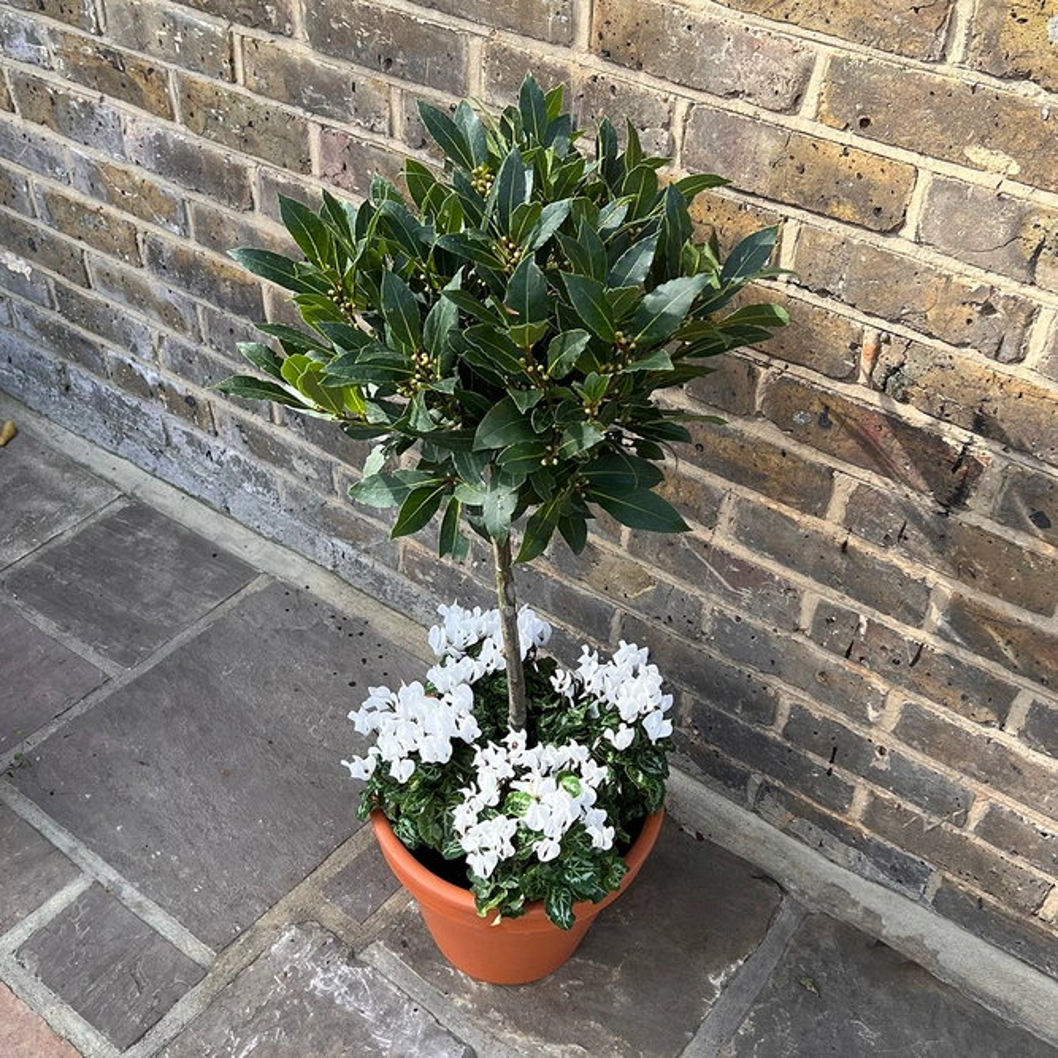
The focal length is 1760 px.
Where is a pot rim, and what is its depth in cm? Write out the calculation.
Location: (467, 897)
Edges: (394, 871), (638, 871)
Span in pixels = 638 − 394 = 244 px
Actual span ≈ 23.5 cm
Distance = focal length × actual span / span in pixels = 1760 × 23.5 / 244 = 169.5 cm
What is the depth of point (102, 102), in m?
2.134
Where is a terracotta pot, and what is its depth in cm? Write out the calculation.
Location: (511, 936)
Edges: (419, 908), (613, 901)
Span in pixels = √((613 − 419)² + (908 − 901)²) = 194 px
Actual span ≈ 19.1 cm
Distance = focal length × actual span / span in pixels = 1760 × 19.1 / 194 = 173.3 cm
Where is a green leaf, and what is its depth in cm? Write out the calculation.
Location: (638, 508)
Edges: (586, 490), (689, 527)
Span in pixels = √((689 − 586)² + (527 − 490)²) = 109 px
Actual span ≈ 9.3 cm
Distance = focal length × actual span / span in pixels = 1760 × 9.3 / 109 = 150.2 cm
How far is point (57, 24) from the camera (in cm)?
212.0
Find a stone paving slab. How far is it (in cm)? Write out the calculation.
Location: (222, 760)
Edges: (108, 862), (368, 627)
Span in pixels = √((368 − 108)² + (862 − 627)²) = 350 px
Actual span ≈ 40.6 cm
Distance = focal length × actual span / span in pixels = 1760 × 40.6 / 350 = 204.2 cm
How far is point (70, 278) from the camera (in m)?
2.390
